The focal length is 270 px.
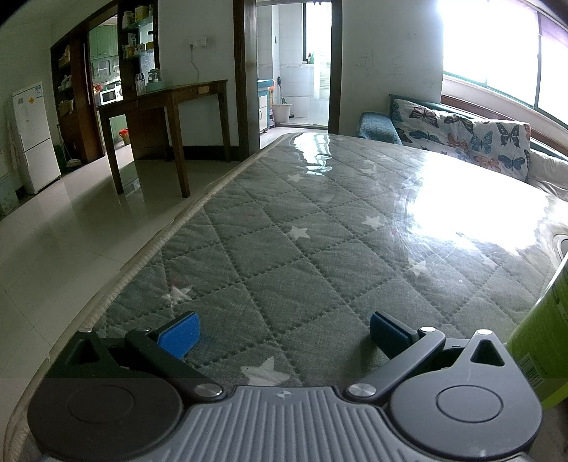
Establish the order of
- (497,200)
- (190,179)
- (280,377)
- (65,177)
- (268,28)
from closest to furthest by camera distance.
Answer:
(280,377)
(497,200)
(190,179)
(65,177)
(268,28)

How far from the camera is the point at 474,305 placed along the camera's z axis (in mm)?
152

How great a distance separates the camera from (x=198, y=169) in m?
2.057

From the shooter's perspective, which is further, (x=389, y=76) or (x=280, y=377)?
(x=389, y=76)

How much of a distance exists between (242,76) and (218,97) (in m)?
0.250

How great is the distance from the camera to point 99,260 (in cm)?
117.5

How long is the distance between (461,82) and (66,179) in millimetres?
4359

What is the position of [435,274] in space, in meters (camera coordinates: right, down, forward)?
(0.115, 0.018, 0.179)

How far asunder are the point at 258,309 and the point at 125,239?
145.9 centimetres

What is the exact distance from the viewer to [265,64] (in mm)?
3149

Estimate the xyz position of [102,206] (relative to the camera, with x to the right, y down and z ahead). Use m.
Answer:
(-1.397, -0.342, 1.649)

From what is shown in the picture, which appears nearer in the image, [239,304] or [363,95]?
[239,304]

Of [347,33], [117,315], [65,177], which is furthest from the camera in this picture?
[65,177]

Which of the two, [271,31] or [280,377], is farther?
[271,31]

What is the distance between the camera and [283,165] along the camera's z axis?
34.9 centimetres

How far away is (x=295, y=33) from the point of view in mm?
2944

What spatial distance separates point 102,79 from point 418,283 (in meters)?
4.638

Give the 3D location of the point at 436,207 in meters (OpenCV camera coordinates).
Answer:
(0.171, -0.049, 0.262)

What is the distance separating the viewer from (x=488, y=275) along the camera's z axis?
0.175 metres

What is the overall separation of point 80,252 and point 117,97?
3.297 metres

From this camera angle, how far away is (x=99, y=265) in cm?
114.2

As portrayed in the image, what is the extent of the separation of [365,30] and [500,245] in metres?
1.868

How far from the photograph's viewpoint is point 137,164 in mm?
2328
